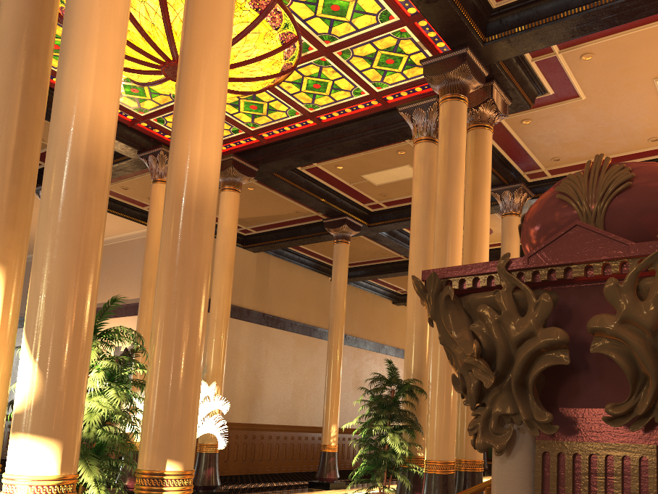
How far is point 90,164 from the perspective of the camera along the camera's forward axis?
3757 millimetres

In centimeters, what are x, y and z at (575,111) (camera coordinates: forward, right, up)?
(986, 377, 206)

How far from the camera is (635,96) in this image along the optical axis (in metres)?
9.33

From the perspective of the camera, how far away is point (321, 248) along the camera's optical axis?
17.7 metres

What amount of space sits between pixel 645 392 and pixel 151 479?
368 centimetres

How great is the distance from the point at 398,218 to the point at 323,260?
4.95m

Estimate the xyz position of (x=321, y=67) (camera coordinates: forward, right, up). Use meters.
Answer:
(9.24, -0.12, 2.44)

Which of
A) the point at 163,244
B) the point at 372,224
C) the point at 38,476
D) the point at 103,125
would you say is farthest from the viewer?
the point at 372,224

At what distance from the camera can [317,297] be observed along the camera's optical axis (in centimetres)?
1939

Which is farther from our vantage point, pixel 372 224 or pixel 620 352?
pixel 372 224

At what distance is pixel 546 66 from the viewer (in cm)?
883

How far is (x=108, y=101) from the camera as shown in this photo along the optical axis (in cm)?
392

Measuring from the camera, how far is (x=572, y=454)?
780mm

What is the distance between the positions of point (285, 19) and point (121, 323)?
11287 mm

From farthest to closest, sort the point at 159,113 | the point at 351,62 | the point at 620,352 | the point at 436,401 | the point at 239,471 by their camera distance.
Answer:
1. the point at 239,471
2. the point at 159,113
3. the point at 351,62
4. the point at 436,401
5. the point at 620,352

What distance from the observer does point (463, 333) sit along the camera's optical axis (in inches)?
33.5

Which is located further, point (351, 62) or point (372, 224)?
point (372, 224)

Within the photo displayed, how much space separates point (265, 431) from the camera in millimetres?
16774

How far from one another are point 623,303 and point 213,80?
426cm

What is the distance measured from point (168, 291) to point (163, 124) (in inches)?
300

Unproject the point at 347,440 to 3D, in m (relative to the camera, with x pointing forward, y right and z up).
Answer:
(19.66, 0.67, -6.20)

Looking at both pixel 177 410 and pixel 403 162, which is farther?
pixel 403 162

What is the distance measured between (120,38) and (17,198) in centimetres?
119
